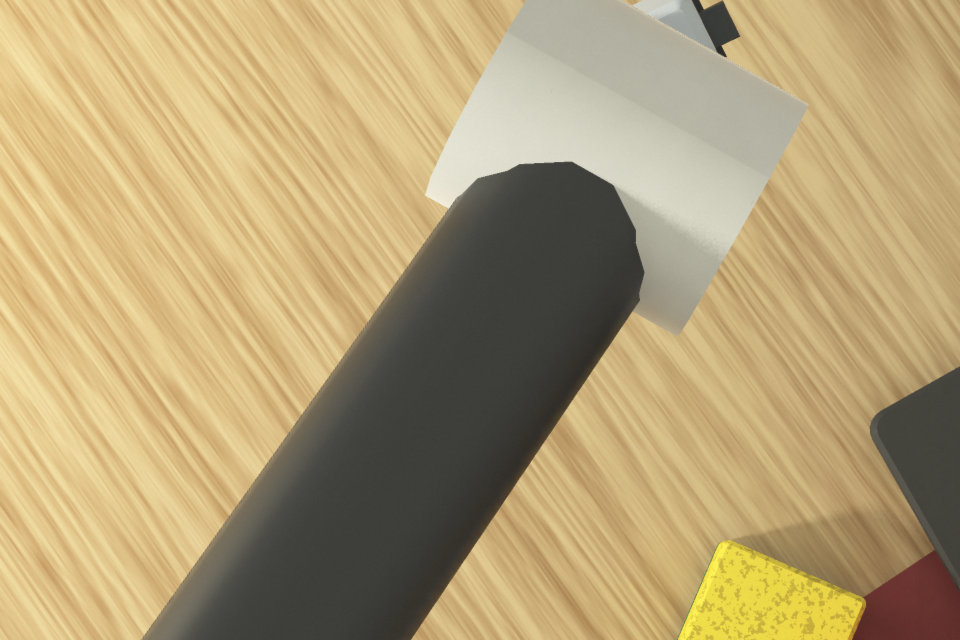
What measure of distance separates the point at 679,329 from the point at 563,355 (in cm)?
5.3

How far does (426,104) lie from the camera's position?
4.719 feet

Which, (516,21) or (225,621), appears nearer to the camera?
(225,621)

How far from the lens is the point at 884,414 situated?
1.413 metres

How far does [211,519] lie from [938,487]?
31.6cm

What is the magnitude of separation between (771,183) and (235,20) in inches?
9.73

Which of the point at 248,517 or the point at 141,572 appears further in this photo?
the point at 141,572

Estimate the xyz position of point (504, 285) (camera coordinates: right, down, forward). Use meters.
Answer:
(0.007, -0.010, 0.954)

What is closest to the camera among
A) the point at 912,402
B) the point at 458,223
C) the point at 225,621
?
the point at 225,621

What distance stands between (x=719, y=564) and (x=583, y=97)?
1.493ft

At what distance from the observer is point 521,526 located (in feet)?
4.669

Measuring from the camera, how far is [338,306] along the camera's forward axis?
1.431 m

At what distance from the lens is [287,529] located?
92.1 centimetres

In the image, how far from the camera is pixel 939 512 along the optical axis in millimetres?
1410

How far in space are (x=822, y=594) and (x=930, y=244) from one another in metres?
0.166

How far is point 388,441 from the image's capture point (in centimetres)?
93.2

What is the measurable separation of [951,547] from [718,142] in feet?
1.581

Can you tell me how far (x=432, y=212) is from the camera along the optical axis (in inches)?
56.47

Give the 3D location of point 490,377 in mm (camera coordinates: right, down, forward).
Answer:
(3, 17, 945)

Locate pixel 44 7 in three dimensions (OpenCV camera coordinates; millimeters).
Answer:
(-192, -138, 1442)

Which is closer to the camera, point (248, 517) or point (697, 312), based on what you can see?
point (248, 517)

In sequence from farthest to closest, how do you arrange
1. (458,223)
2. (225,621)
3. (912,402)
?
(912,402)
(458,223)
(225,621)

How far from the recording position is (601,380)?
142.8 centimetres
